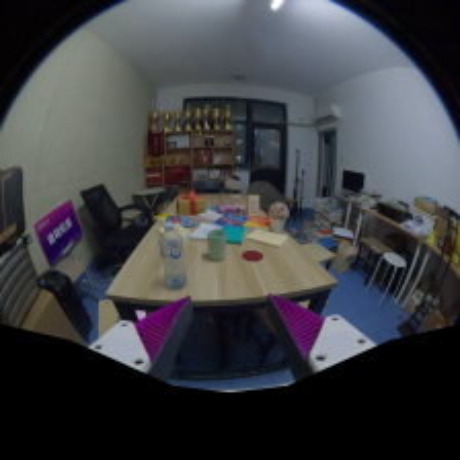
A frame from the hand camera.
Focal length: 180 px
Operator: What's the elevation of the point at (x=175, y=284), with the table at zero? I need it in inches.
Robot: around 0.9 inches
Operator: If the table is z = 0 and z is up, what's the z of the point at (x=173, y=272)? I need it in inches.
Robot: around 2.6 inches
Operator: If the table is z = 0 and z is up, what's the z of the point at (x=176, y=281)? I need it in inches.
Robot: around 1.4 inches
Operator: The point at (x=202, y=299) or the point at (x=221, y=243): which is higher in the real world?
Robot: the point at (x=221, y=243)
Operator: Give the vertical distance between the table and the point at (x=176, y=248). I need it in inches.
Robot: around 5.6 inches
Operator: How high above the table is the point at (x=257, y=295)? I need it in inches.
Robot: around 0.0 inches
